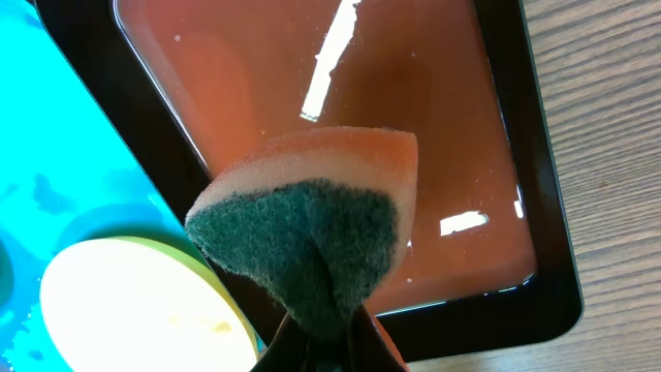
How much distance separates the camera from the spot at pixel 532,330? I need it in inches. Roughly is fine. It's roughly 7 in from the lens.
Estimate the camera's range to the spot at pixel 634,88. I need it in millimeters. Around 161 mm.
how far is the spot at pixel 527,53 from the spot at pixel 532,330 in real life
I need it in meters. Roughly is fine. Straight line: 0.15 m.
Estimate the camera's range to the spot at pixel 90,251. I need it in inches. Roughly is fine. 9 in.
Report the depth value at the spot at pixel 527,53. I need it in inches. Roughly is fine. Looks like 5 in.
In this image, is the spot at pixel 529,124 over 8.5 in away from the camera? Nope.
